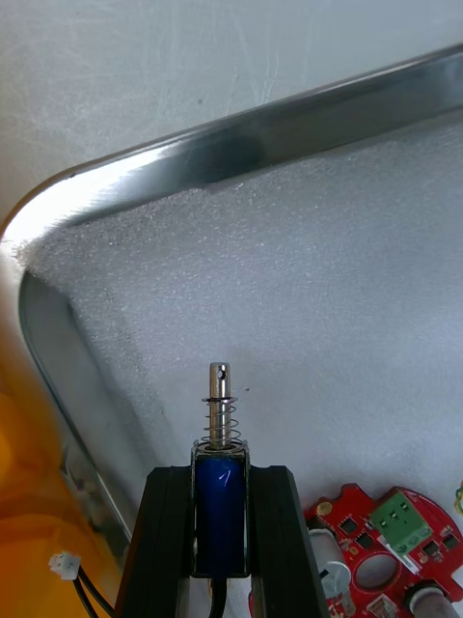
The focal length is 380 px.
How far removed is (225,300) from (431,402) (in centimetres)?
8.4

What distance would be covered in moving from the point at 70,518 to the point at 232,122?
6.10 inches

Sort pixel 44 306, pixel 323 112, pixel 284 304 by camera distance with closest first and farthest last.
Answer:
pixel 323 112, pixel 44 306, pixel 284 304

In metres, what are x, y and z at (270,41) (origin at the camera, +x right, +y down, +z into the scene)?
(0.013, -0.070, 0.101)

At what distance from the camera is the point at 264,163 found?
0.274 feet

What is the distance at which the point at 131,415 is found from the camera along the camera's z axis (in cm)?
12.9

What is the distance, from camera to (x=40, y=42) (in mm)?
100

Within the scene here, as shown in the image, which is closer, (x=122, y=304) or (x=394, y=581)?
(x=122, y=304)

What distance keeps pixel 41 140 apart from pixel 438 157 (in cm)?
11.4

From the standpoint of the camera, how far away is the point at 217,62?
0.102 metres

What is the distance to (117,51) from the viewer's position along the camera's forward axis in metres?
0.101

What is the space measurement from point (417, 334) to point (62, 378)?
11.3cm

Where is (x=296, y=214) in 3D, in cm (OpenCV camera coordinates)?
(2.2, -2.5, 11.2)

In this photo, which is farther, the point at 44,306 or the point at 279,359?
the point at 279,359

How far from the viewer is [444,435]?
0.140 meters

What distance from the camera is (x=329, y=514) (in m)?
0.143

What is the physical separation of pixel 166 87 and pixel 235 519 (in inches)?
4.54

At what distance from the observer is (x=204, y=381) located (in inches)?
5.08

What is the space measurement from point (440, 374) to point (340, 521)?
68 mm

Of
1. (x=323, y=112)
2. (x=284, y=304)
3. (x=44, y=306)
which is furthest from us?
(x=284, y=304)

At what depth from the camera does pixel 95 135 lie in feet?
0.352

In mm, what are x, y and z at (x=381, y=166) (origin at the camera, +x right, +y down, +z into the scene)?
(46, -38, 108)
